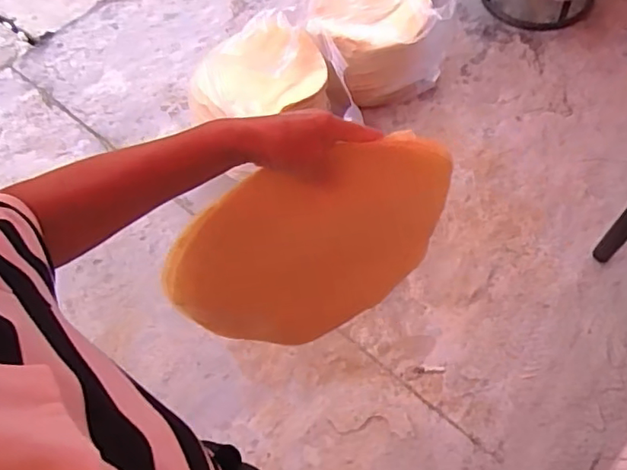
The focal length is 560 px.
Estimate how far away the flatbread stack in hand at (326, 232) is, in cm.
64.7
